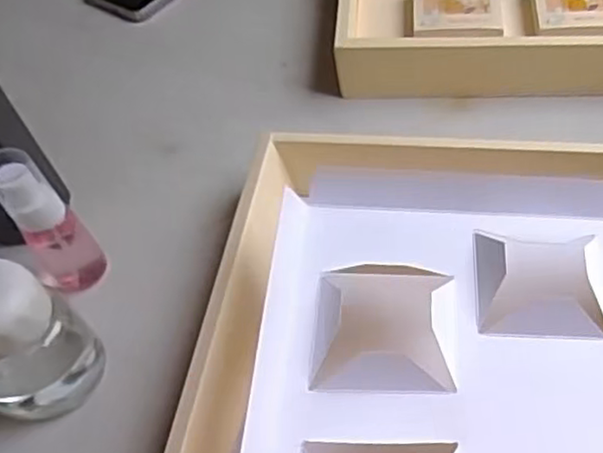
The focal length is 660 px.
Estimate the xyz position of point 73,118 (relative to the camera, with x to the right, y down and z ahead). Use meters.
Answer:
(-0.199, -0.092, 0.700)

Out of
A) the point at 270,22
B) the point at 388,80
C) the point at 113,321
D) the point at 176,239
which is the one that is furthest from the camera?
the point at 270,22

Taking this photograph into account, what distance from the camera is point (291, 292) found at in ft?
1.355

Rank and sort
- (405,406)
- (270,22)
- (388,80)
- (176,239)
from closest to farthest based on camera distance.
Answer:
(405,406), (176,239), (388,80), (270,22)

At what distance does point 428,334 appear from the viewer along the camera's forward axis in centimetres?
37.6

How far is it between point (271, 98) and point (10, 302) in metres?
0.346

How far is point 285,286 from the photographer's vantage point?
410 mm

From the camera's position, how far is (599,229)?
43.6 centimetres

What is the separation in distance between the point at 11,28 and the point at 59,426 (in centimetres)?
47.1

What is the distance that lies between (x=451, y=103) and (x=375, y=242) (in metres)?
0.275

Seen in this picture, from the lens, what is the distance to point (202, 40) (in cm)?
77.9

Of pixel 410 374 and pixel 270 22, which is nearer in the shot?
pixel 410 374

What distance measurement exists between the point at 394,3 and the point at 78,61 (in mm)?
322

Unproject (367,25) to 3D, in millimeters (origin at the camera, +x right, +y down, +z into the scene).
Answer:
(73, -198, 708)

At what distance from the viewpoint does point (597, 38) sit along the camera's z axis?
62.7cm

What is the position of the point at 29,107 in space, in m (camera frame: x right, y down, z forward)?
(-0.239, -0.101, 0.714)

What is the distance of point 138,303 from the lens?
56.0 cm

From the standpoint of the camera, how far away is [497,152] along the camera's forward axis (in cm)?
55.1

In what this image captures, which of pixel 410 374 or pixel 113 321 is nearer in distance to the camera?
pixel 410 374

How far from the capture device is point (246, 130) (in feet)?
2.235

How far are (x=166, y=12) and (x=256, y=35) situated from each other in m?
0.106

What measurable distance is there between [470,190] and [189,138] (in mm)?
299

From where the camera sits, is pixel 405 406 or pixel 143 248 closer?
pixel 405 406
